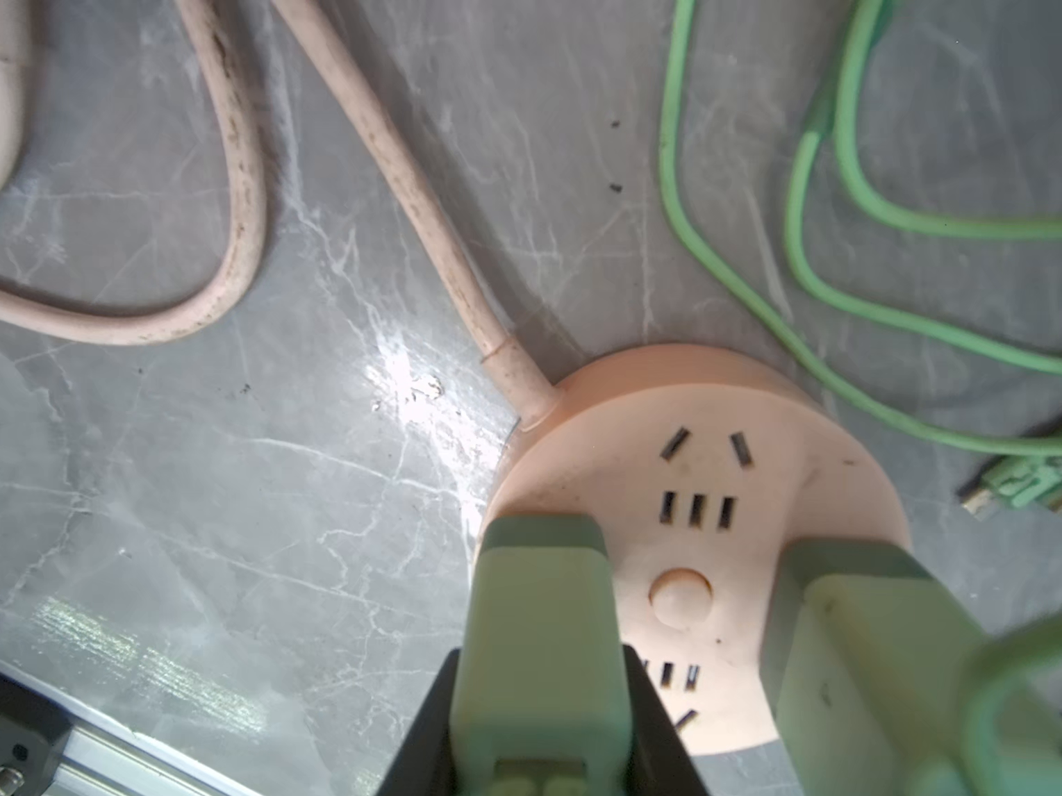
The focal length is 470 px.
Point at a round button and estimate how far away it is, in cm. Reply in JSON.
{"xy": [681, 588], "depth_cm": 10.5}
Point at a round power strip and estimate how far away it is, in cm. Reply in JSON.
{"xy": [681, 444], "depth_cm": 9.8}
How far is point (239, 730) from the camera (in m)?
0.186
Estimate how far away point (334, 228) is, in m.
0.116
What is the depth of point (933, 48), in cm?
9.4
